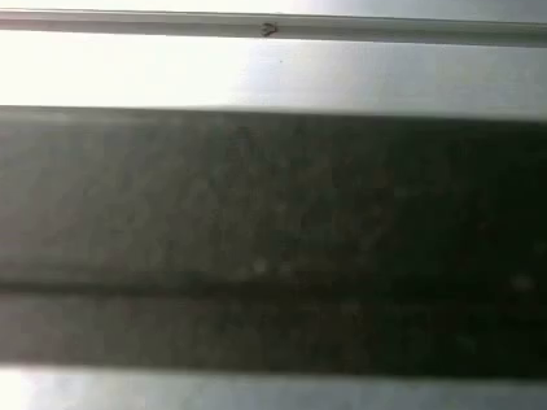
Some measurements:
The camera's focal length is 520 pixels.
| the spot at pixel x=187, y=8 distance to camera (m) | 0.202 |
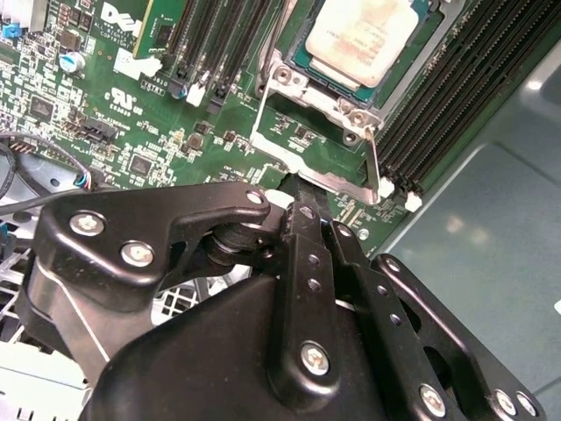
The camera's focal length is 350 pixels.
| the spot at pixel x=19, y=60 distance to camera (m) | 0.175 |
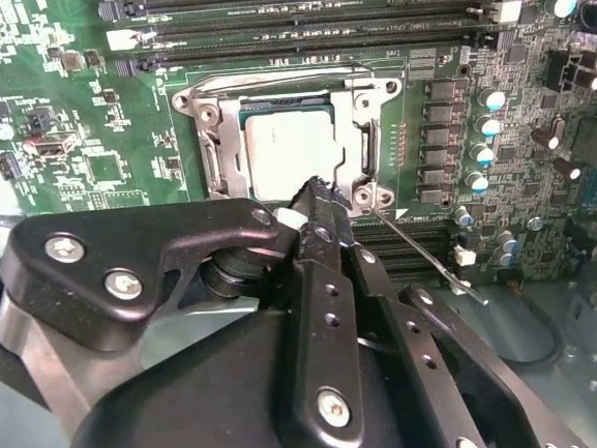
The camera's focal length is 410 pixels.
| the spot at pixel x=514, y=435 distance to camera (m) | 0.084 |
